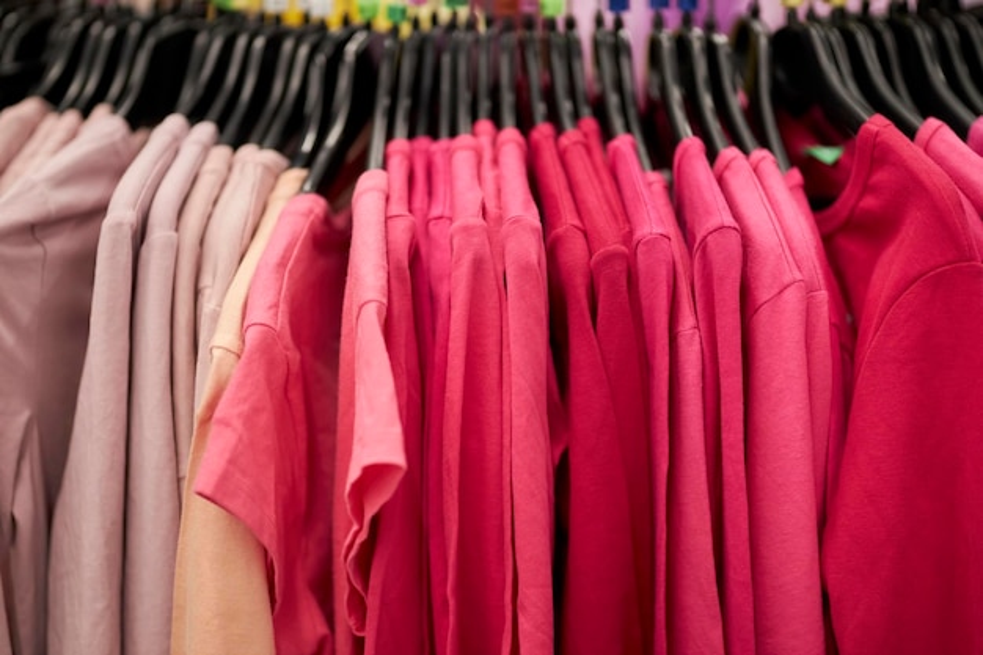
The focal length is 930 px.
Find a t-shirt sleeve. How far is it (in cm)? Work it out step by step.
Location: (252, 439)
Opposite edges: (263, 325), (267, 552)
Size in pixels = sqrt((267 - 263)^2 + (552 - 325)^2) = 227 px
Physical size: about 17.0 cm
Distance = focal length * physical size / size in pixels = 930 * 17.0 / 227 = 69.6 cm
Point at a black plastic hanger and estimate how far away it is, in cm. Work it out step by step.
Location: (344, 110)
Opposite edges: (319, 189), (368, 32)
Size in pixels = sqrt((368 - 319)^2 + (189 - 32)^2) = 164 px
Physical size: about 16.8 cm
Distance = focal length * physical size / size in pixels = 930 * 16.8 / 164 = 95.3 cm
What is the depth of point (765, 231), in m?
0.760
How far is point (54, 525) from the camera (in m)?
0.787
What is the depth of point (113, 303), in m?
0.760
